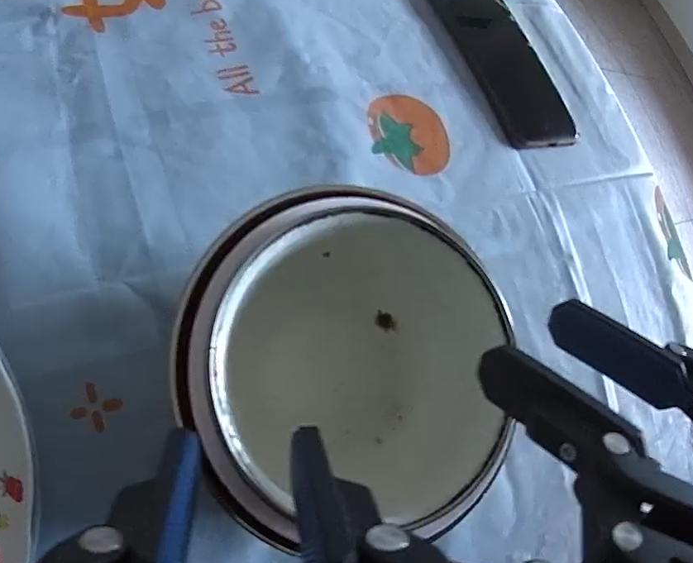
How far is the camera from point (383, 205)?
0.17 metres

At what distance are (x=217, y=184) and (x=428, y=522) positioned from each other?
16.9cm

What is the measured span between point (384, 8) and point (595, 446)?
29.8 centimetres

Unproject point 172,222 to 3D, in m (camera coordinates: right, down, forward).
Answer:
(-0.076, -0.027, 0.214)

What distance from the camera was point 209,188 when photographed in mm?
225

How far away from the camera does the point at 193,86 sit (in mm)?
239

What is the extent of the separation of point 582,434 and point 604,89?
0.38m

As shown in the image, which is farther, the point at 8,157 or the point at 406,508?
the point at 8,157

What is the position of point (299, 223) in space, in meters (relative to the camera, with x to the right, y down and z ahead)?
(-0.014, -0.018, 0.157)

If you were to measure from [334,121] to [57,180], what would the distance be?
144 mm

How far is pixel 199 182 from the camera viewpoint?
224 millimetres

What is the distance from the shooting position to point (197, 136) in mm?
231

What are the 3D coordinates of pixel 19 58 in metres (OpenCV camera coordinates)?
(-0.165, -0.124, 0.208)

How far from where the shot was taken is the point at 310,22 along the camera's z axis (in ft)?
0.92

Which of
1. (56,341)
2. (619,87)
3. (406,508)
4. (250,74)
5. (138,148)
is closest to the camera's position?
(406,508)

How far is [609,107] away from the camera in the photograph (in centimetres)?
37.6

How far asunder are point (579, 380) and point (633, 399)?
2.39 inches

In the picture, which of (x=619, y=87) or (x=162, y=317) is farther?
(x=619, y=87)

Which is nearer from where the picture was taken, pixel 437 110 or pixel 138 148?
pixel 138 148

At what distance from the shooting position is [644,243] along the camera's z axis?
34.2 cm

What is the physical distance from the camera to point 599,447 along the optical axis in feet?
0.36

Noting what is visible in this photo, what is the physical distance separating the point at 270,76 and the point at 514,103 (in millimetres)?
165

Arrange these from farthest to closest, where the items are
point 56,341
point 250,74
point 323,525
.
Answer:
point 250,74 → point 56,341 → point 323,525
